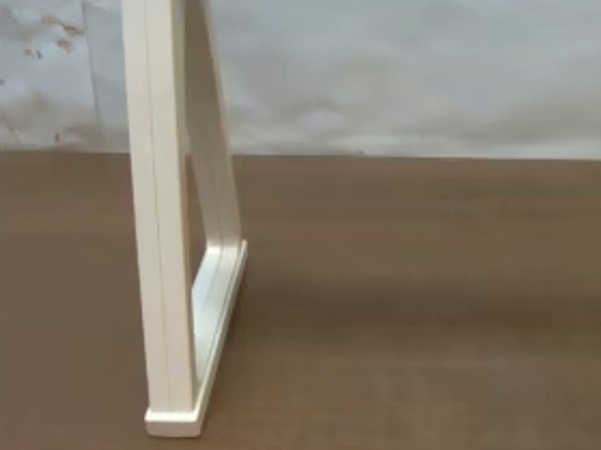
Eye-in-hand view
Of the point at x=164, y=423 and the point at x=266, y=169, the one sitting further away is the point at x=266, y=169.
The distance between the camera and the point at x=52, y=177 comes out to 60.8 cm.
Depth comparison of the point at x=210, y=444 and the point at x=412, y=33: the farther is the point at x=412, y=33.
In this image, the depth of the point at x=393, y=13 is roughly 58.6 cm.
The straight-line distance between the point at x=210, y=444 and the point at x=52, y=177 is 34.5 cm.
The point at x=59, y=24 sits 61.1 cm from the camera.
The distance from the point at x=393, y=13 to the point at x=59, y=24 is 28.0 cm.
